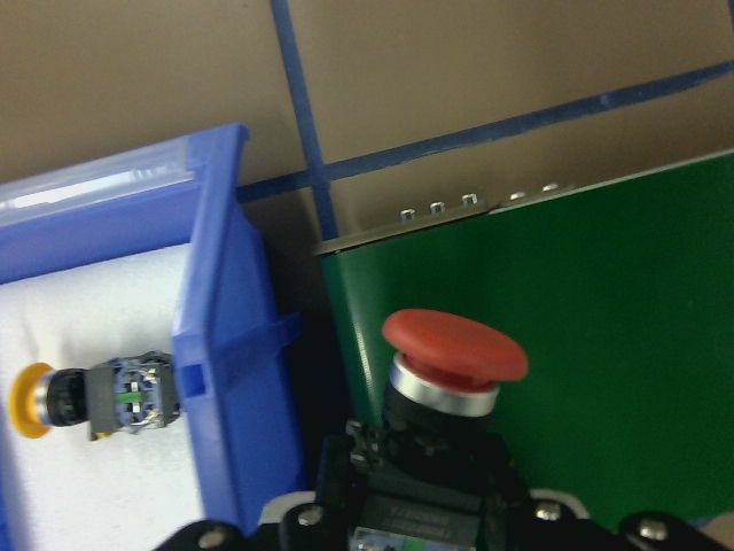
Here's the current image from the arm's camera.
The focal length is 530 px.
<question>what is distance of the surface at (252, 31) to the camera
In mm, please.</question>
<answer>309 mm.</answer>
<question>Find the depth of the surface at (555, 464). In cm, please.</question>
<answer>23.5 cm.</answer>
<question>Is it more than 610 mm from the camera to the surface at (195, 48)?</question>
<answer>Nope.</answer>
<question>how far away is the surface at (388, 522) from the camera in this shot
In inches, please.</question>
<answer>5.3 in.</answer>
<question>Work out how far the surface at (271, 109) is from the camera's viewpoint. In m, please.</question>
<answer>0.310 m.</answer>
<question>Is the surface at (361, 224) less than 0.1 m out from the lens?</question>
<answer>Nope.</answer>
